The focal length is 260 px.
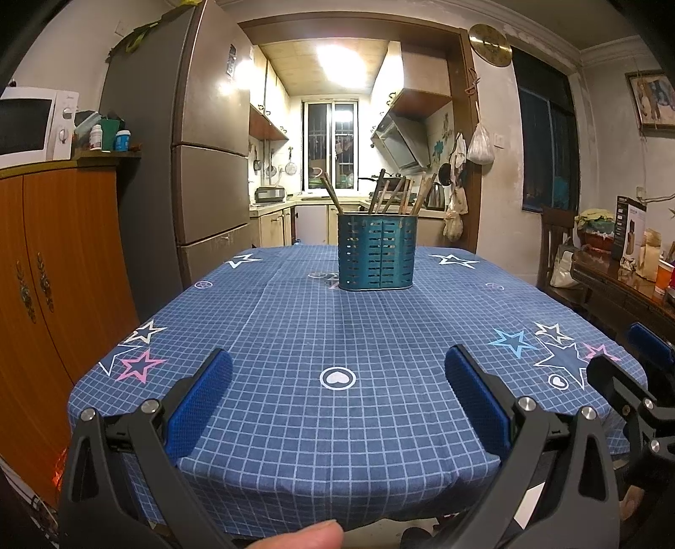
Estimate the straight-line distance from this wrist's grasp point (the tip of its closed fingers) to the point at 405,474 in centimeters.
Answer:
11.2

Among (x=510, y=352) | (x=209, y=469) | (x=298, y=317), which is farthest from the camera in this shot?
(x=298, y=317)

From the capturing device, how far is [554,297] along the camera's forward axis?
1.28m

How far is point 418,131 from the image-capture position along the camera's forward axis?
6.585 feet

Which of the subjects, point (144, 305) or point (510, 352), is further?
point (144, 305)

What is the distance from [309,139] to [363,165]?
2.793 feet

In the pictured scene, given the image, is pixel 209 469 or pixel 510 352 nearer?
pixel 209 469

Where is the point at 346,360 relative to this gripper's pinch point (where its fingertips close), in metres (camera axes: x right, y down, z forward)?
(0.009, 0.056, 0.150)

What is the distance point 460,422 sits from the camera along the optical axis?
0.592ft

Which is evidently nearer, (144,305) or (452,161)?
(144,305)

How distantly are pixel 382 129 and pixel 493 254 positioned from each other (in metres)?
1.78

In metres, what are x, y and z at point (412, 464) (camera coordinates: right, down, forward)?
(0.053, 0.134, 0.147)

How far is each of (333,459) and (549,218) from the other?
6.535 ft

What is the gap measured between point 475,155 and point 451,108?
0.60m

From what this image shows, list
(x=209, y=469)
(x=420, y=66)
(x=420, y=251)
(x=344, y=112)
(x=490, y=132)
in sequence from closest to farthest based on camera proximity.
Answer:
1. (x=209, y=469)
2. (x=420, y=251)
3. (x=490, y=132)
4. (x=420, y=66)
5. (x=344, y=112)

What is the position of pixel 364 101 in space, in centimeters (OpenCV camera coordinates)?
(35.6, -245.3, 297.6)

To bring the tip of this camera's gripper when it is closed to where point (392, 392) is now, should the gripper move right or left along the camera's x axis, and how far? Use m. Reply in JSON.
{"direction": "right", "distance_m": 0.051}

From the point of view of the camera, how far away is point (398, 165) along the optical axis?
2655 mm

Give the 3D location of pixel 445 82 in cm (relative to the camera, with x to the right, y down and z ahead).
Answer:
(75.6, -139.2, 132.6)

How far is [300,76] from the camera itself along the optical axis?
2.31 m

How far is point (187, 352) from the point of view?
27.8cm

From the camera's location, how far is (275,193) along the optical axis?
9.901 feet

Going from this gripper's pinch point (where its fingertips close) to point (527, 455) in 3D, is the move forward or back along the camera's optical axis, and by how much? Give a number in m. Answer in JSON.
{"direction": "back", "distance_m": 0.090}

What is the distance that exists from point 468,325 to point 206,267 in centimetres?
87.4

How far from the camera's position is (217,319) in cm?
36.7

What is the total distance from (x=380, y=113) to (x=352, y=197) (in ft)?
4.04

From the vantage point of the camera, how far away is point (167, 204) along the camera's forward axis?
2.333 ft
